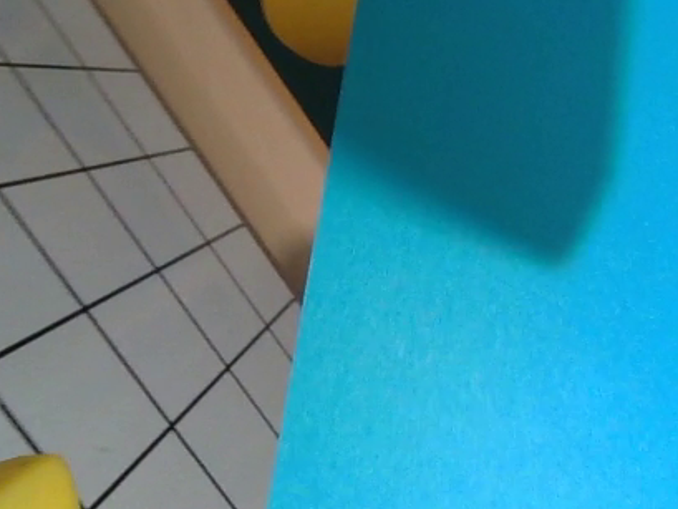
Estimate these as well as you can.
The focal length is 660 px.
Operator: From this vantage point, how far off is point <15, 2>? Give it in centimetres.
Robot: ~59.7 cm.
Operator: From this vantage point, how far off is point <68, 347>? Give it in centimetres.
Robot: ~42.8 cm.
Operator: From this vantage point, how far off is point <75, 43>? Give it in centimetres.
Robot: ~64.5 cm.
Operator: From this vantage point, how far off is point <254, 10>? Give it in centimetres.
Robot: ~75.6 cm.
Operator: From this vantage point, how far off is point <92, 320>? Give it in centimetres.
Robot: ~46.1 cm.
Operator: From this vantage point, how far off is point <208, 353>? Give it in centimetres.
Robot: ~55.0 cm.
